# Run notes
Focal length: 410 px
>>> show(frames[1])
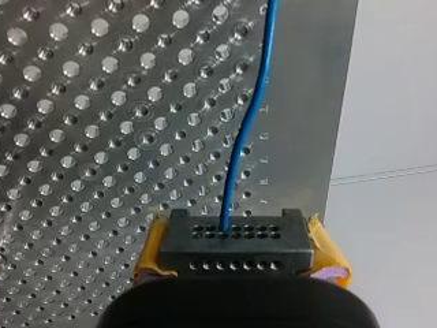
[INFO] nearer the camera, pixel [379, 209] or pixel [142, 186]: pixel [142, 186]
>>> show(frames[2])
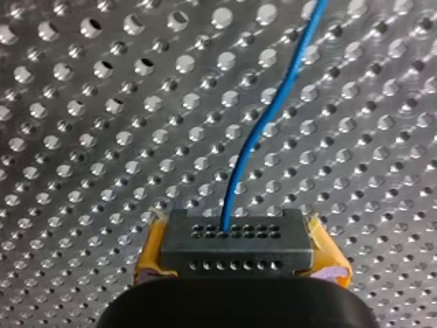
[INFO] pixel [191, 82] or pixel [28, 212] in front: pixel [191, 82]
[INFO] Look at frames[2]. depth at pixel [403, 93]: 206 mm
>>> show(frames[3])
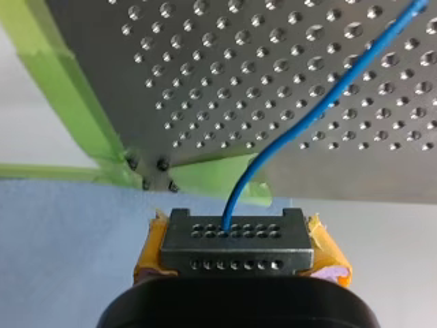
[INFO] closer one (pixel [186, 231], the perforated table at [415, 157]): pixel [186, 231]
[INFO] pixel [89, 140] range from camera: 348 mm
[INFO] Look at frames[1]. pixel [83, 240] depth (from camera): 304 mm
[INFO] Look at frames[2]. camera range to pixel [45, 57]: 201 mm
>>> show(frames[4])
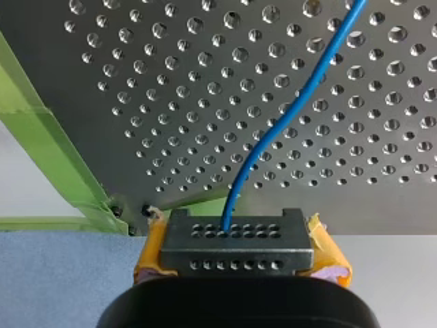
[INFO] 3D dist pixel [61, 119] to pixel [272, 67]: 153 mm
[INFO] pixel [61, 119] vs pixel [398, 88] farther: pixel [61, 119]
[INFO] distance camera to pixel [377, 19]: 203 mm
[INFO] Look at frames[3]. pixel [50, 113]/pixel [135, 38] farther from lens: pixel [50, 113]
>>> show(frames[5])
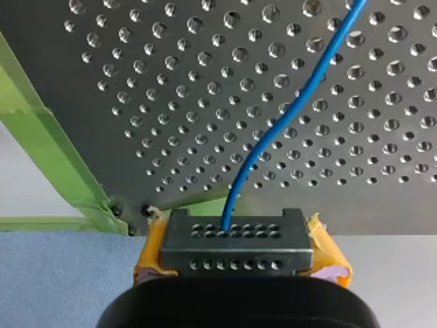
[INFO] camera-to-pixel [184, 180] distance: 318 mm
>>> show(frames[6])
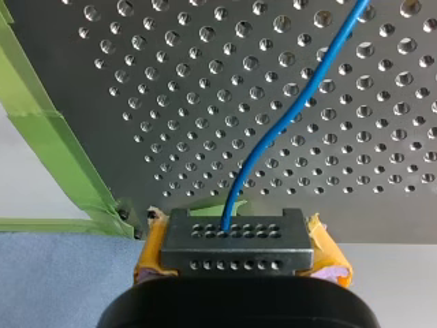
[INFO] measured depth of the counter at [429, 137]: 246 mm
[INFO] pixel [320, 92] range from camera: 237 mm
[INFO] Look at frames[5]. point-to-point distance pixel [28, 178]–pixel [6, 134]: 53 mm
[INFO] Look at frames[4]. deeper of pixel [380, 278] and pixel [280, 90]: pixel [380, 278]
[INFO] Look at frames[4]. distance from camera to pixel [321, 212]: 321 mm
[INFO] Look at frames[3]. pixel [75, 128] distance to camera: 341 mm
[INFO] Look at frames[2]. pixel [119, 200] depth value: 254 mm
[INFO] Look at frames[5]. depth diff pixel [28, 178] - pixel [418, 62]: 137 mm
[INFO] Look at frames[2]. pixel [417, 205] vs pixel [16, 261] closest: pixel [417, 205]
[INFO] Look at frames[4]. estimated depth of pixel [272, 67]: 231 mm
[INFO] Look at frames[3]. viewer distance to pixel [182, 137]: 321 mm
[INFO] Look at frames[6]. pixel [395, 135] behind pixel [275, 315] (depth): 174 mm
